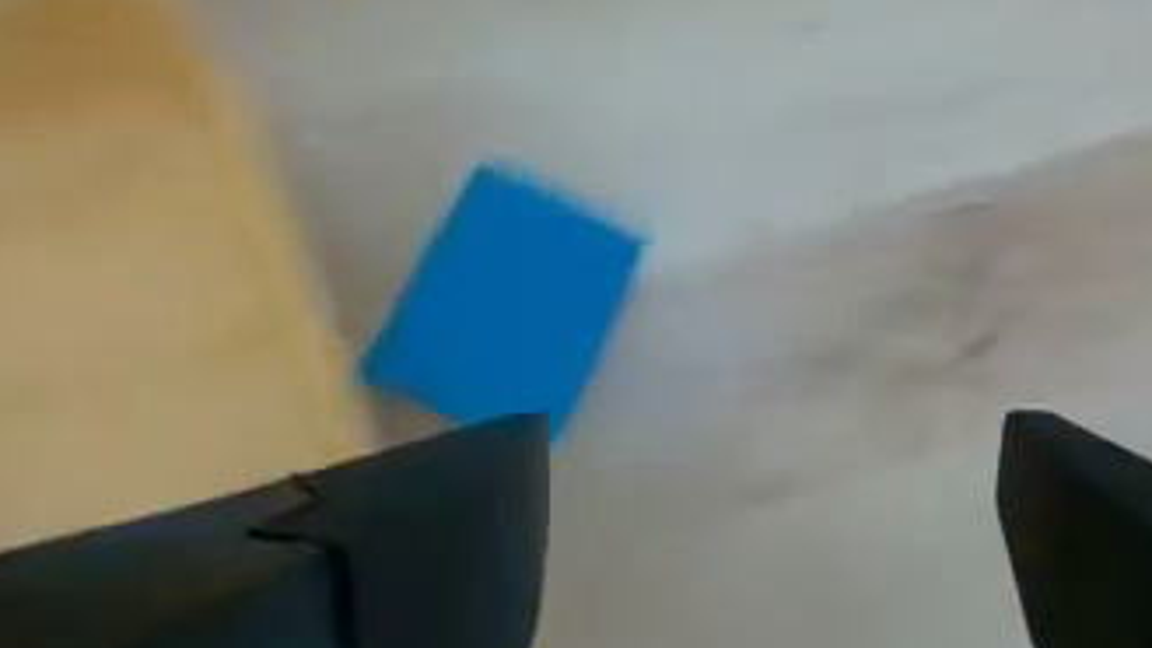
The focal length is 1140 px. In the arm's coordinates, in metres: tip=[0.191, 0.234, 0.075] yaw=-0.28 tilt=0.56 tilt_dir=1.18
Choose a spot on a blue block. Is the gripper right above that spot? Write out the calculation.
Blue block: at (505, 306)
Where the gripper would land: (702, 485)
Offset right in the image ≈ -0.033 m
Offset up in the image ≈ 0.029 m
Image right, in the arm's axes = (cos(yaw), sin(yaw)) = (cos(-0.28), sin(-0.28)) = (0.961, -0.276)
Image up, in the arm's axes = (-sin(yaw), cos(yaw)) = (0.276, 0.961)
Move = offset right · image right + offset up · image up = -0.033 · (0.961, -0.276) + 0.029 · (0.276, 0.961) = (-0.024, 0.037) m
New position = tip + move = (0.191, 0.234) + (-0.024, 0.037) = (0.167, 0.271) m
Distance to move = √((-0.024)² + 0.037²) = 0.044 m
Lined up (within 0.02 m)? 0.044 ≥ 0.02, so no
